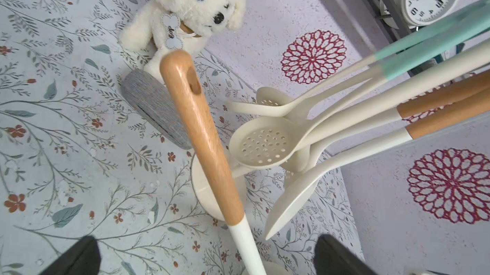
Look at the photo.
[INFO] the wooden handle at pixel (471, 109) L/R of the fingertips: Right.
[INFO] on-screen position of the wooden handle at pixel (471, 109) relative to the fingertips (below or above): Above.
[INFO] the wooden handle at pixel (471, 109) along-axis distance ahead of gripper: 13cm.
